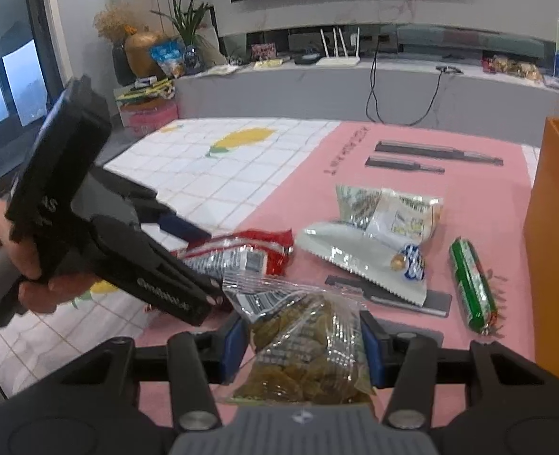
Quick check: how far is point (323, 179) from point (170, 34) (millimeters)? Around 1997 mm, point to point.
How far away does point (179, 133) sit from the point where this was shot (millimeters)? 639 mm.
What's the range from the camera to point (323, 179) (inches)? Maybe 15.9 in.
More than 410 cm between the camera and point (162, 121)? no
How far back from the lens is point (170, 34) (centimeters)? Roughly 188.5 cm.
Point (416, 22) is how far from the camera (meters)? About 1.349 m.
